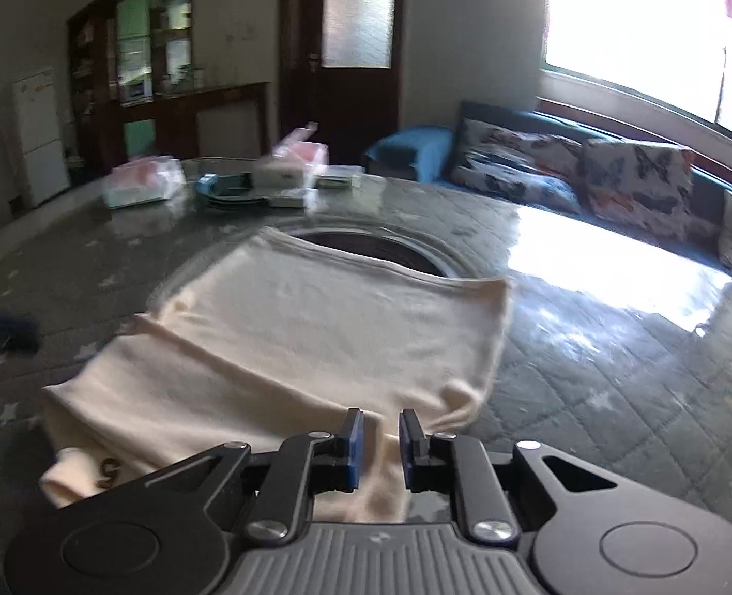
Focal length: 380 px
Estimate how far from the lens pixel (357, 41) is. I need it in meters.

2.255 meters

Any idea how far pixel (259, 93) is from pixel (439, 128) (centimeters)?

134.1 centimeters

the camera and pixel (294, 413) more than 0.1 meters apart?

yes

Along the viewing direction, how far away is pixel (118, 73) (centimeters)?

316.2 centimeters

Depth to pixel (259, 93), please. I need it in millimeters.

2335 millimeters

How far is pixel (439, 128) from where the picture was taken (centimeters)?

183.1 centimeters

